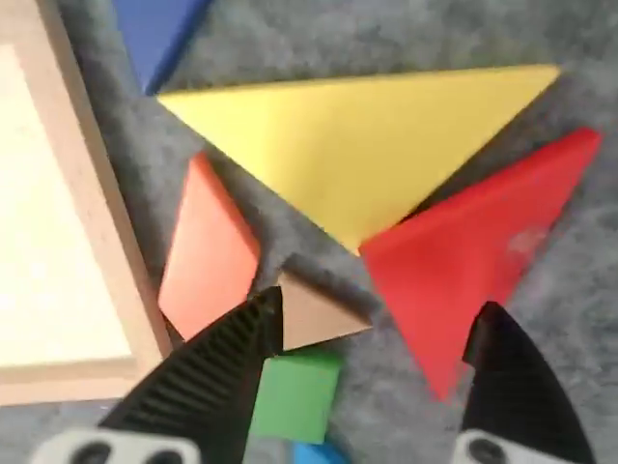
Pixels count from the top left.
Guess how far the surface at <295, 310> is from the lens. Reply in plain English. The distance between the lens and the surface at <295, 310> is 5.5 in.
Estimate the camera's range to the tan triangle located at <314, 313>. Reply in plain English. Looking through the camera, the tan triangle located at <314, 313> is about 5.5 in away.
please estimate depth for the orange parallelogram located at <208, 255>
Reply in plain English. The orange parallelogram located at <208, 255> lies at roughly 5.2 in from the camera.
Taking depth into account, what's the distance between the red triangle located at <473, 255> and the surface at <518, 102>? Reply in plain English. The direct distance between the red triangle located at <473, 255> and the surface at <518, 102> works out to 1.7 in.
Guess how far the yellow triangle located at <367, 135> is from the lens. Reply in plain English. In camera coordinates, the yellow triangle located at <367, 135> has a depth of 4.5 in.
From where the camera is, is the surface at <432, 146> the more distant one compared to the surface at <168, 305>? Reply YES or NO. NO
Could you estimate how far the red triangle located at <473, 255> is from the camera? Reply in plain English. The estimated depth of the red triangle located at <473, 255> from the camera is 5.0 in.
